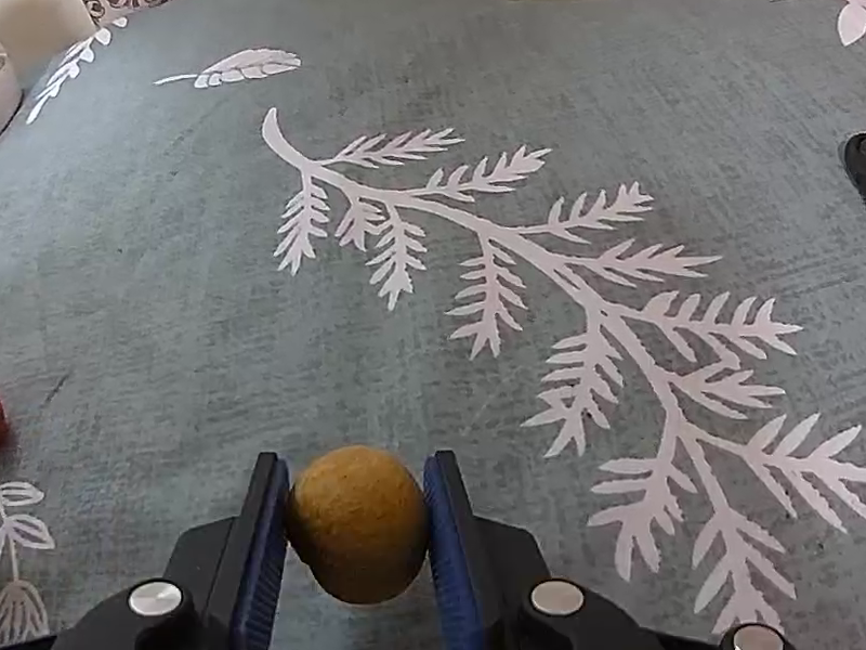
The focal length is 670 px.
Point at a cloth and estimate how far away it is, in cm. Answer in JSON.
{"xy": [310, 206], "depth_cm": 23.3}
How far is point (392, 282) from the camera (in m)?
0.195
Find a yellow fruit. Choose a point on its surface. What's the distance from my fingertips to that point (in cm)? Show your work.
Where the fingertips would meet: pixel (360, 485), depth ≈ 12.9 cm
Yellow fruit: pixel (358, 514), depth ≈ 10.7 cm
Forward = object depth - fingertip depth = 10.7 - 12.9 = -2.2 cm
Right of the fingertips ≈ -0.1 cm
Down from the fingertips ≈ -0.1 cm
Total distance = √(forward² + right² + down²) = √((-2.2)² + (-0.1)² + (-0.1)²) = 2.2 cm
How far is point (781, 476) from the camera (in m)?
0.117
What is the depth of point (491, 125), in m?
0.237
